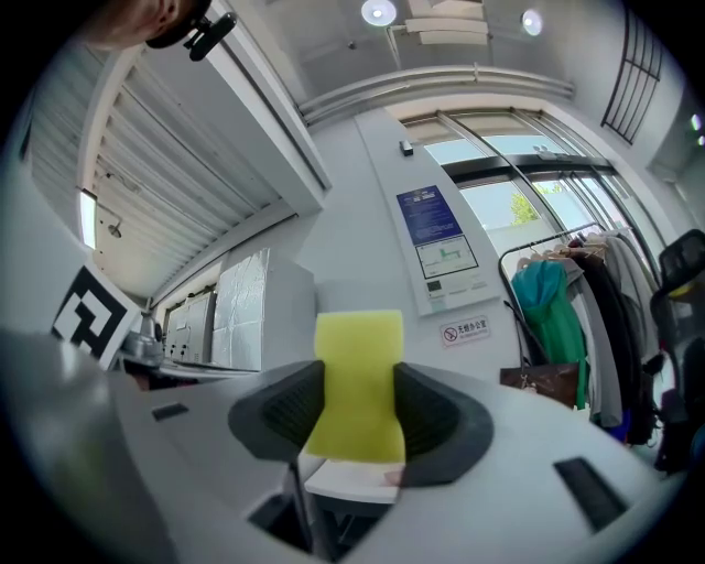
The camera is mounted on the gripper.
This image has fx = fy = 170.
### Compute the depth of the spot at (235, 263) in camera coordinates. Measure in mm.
1594 mm

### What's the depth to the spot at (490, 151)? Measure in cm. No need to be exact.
131 cm

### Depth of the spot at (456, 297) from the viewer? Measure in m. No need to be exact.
0.74 m

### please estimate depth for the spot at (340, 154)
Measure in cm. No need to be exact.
170 cm

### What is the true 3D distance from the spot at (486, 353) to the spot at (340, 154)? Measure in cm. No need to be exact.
228 cm

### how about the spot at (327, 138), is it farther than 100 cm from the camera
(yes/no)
Yes

